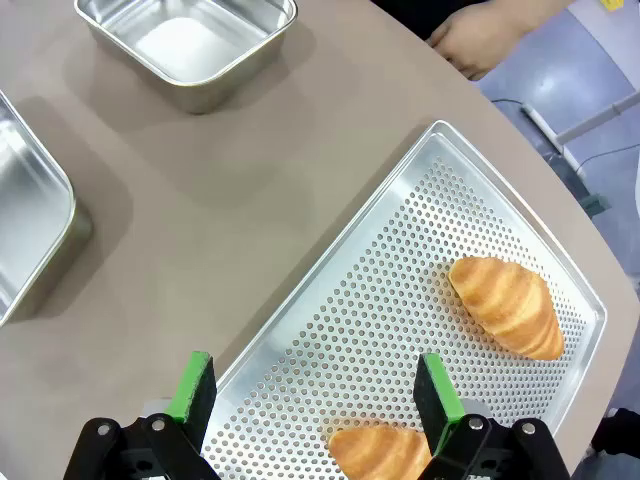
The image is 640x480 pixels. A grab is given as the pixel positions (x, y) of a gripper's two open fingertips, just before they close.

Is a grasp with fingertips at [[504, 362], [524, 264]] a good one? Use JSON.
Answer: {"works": true}

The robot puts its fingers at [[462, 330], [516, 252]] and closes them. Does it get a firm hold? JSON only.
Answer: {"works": true}

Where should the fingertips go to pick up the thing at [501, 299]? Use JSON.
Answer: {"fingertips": [[511, 259], [514, 361]]}

